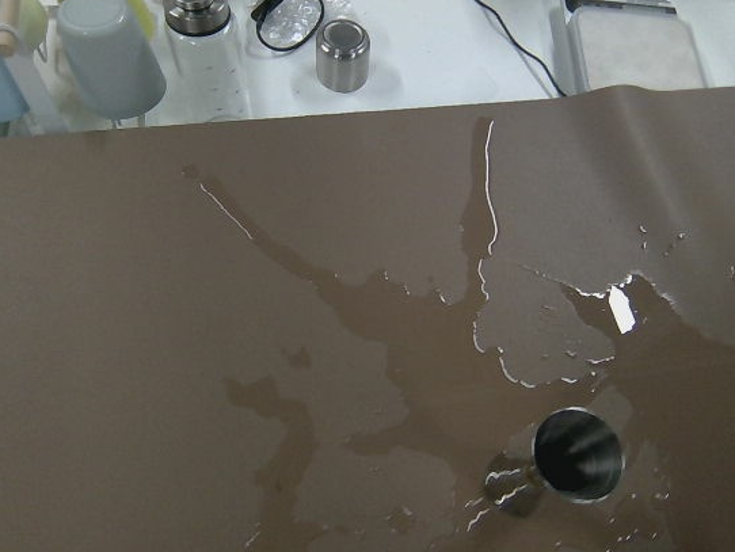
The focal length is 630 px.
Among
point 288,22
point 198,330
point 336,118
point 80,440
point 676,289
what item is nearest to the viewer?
point 80,440

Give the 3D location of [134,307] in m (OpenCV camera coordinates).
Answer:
(-0.167, 0.023, 0.458)

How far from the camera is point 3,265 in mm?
467

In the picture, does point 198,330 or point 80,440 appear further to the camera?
point 198,330

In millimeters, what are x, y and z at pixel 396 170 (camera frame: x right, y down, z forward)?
(24, -88, 526)

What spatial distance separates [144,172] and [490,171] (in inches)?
11.06

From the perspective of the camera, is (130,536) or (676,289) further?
(676,289)

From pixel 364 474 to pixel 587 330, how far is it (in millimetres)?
199

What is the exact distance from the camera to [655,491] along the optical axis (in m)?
0.416

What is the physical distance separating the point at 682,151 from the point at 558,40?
0.876 ft

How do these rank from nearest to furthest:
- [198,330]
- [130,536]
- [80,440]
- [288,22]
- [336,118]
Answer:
1. [130,536]
2. [80,440]
3. [198,330]
4. [336,118]
5. [288,22]

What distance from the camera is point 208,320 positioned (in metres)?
0.456

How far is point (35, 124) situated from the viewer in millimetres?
562

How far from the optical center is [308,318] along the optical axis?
46.1 cm

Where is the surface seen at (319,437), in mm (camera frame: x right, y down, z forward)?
(-32, 108, 422)

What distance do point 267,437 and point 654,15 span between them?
2.162 feet

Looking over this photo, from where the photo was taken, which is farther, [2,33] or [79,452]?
[2,33]

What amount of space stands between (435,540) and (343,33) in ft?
1.653

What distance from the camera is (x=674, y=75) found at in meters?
0.689

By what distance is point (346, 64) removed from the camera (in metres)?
0.664

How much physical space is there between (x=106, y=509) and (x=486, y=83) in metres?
0.571

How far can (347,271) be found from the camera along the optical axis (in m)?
0.480

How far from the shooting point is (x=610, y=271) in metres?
0.493
